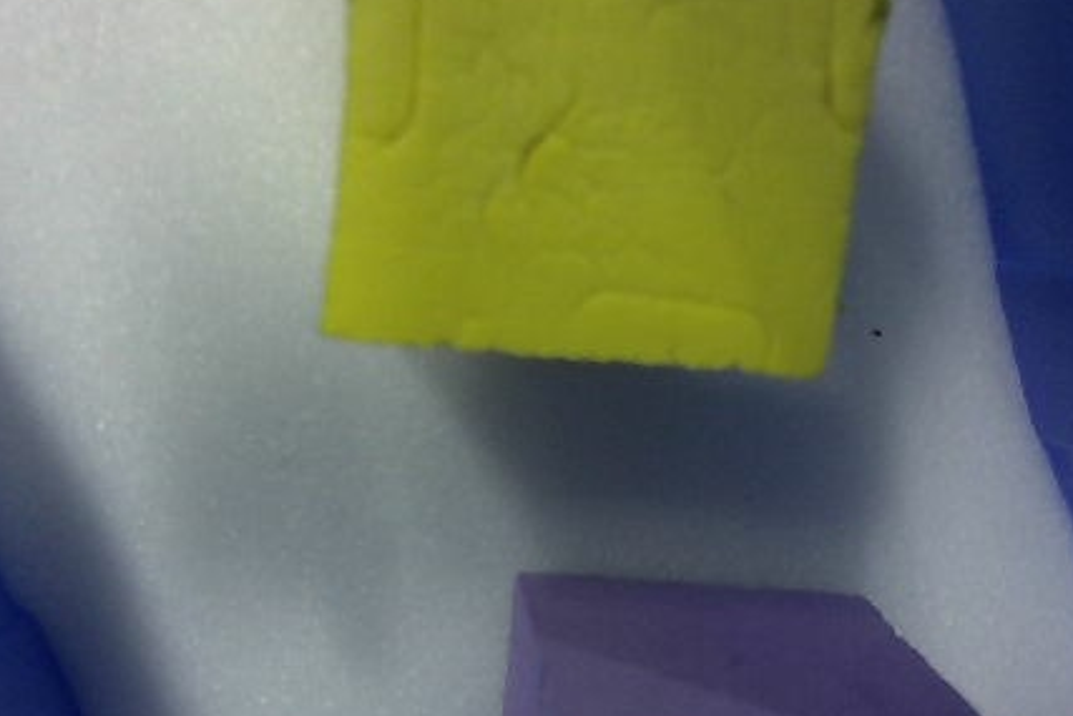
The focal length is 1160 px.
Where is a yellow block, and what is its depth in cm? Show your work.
Position in the image: (619, 21)
Opposite edges: (351, 67), (867, 100)
Apparent span = √((867 - 351)² + (100 - 67)²) = 517 px
Actual span ≈ 5.5 cm
Depth = focal length × actual span / apparent span = 1160 × 5.5 / 517 = 12.3 cm
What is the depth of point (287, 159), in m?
0.182
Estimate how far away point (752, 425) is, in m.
0.197
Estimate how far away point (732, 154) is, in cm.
12.6
